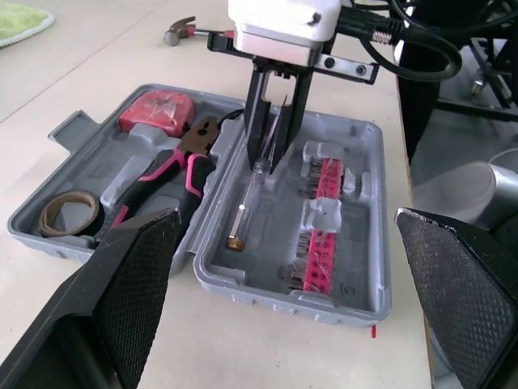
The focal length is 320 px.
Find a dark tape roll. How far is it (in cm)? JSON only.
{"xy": [68, 212], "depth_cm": 22.7}
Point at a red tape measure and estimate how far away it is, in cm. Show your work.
Location: (158, 111)
Opposite edges: (126, 108), (194, 116)
Size in the image = sqrt((194 - 126)^2 + (116 - 108)^2) = 68 px
Real size: about 6.3 cm
Depth = focal length * real size / size in the image = 320 * 6.3 / 68 = 29.6 cm
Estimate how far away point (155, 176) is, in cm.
24.7
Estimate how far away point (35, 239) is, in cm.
19.8
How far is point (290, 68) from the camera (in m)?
0.196
